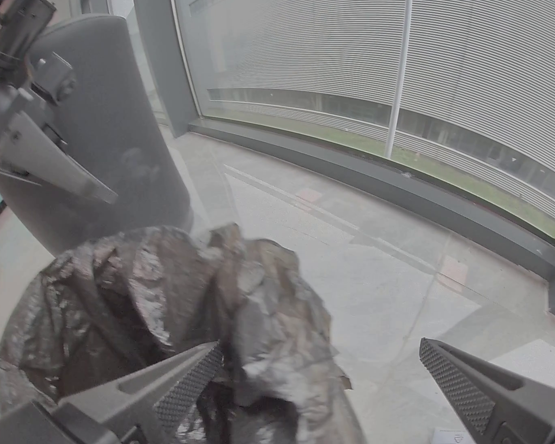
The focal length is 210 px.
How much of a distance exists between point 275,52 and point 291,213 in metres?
0.466

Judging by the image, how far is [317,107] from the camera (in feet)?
1.763

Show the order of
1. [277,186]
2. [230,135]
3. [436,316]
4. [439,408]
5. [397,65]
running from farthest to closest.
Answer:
[230,135], [277,186], [397,65], [436,316], [439,408]

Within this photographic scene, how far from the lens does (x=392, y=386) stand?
202 mm

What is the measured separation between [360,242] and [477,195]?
11.83 inches

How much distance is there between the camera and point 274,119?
0.679 meters

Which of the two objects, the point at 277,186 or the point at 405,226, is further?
the point at 277,186

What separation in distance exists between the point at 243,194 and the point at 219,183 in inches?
4.27

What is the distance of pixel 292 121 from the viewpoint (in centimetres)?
63.1

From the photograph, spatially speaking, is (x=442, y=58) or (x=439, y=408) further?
(x=442, y=58)

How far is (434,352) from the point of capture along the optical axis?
64 millimetres

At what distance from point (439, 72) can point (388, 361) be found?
511 mm

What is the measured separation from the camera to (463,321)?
22.9 centimetres

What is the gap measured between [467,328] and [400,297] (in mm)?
124

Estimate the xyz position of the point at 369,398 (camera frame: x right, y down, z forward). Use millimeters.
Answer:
(110, 227, 200)

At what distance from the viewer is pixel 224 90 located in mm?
762

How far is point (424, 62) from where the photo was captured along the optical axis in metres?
0.290

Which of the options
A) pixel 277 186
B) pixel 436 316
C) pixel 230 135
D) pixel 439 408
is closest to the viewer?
pixel 439 408

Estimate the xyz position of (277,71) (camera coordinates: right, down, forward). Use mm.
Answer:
(-16, -439, 553)

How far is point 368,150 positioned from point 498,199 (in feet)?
1.093

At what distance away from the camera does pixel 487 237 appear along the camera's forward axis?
0.958ft

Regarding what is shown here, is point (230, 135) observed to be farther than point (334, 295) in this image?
Yes

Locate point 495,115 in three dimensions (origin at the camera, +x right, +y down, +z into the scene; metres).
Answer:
(0.388, -0.212, 0.238)
